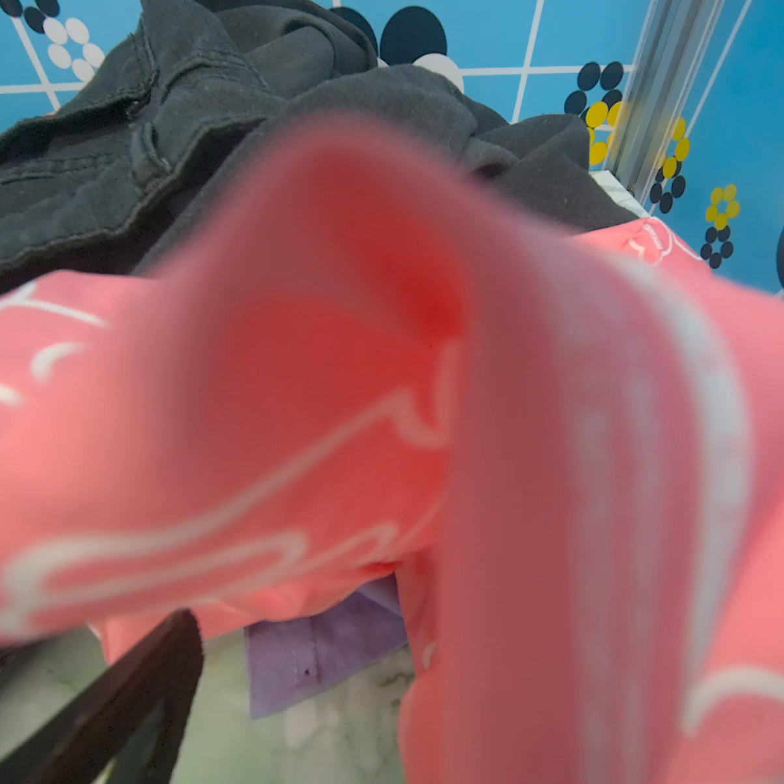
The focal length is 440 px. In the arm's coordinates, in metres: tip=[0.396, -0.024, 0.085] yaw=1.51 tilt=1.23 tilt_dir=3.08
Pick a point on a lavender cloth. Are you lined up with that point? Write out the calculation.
Lavender cloth: at (304, 654)
Where the gripper would land if it went straight down: (400, 700)
Gap right in the picture ≈ -0.034 m
Gap up in the picture ≈ 0.013 m
Picture right, in the arm's axes = (cos(yaw), sin(yaw)) = (cos(1.51), sin(1.51)) = (0.061, 0.998)
Picture up, in the arm's axes = (-sin(yaw), cos(yaw)) = (-0.998, 0.061)
Move = gap right × picture right + gap up × picture up = -0.034 × (0.061, 0.998) + 0.013 × (-0.998, 0.061) = (-0.015, -0.033) m
New position = tip + move = (0.396, -0.024) + (-0.015, -0.033) = (0.381, -0.057) m
Distance to move = √((-0.015)² + (-0.033)²) = 0.036 m
Lined up (within 0.02 m)? 0.036 ≥ 0.02, so no
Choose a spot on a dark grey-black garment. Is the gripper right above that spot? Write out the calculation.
Dark grey-black garment: at (247, 88)
Where the gripper would land if it went straight down: (400, 700)
Gap right in the picture ≈ -0.059 m
Gap up in the picture ≈ 0.157 m
Picture right, in the arm's axes = (cos(yaw), sin(yaw)) = (cos(1.51), sin(1.51)) = (0.061, 0.998)
Picture up, in the arm's axes = (-sin(yaw), cos(yaw)) = (-0.998, 0.061)
Move = gap right × picture right + gap up × picture up = -0.059 × (0.061, 0.998) + 0.157 × (-0.998, 0.061) = (-0.160, -0.049) m
New position = tip + move = (0.396, -0.024) + (-0.160, -0.049) = (0.236, -0.073) m
Distance to move = √((-0.160)² + (-0.049)²) = 0.167 m
Lined up (within 0.02 m)? 0.167 ≥ 0.02, so no
